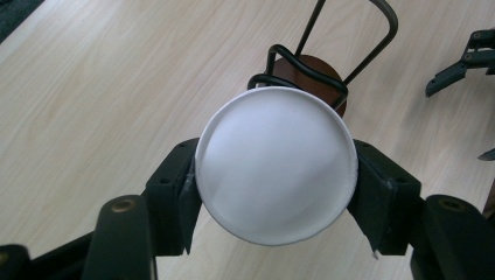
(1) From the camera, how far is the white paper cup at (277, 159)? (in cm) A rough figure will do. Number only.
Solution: 8
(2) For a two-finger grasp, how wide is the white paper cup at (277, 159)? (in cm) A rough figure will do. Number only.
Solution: 5
